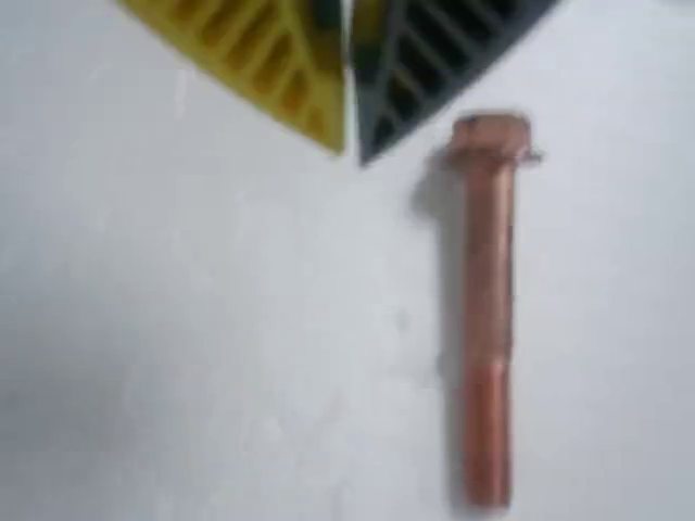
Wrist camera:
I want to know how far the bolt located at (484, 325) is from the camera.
About 18.7 cm.
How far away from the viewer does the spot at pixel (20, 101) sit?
22.9 cm, roughly.
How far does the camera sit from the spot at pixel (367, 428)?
I'd estimate 20.9 cm.
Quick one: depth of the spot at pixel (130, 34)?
22.2 cm, roughly.
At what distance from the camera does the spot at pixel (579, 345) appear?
Approximately 19.8 cm.
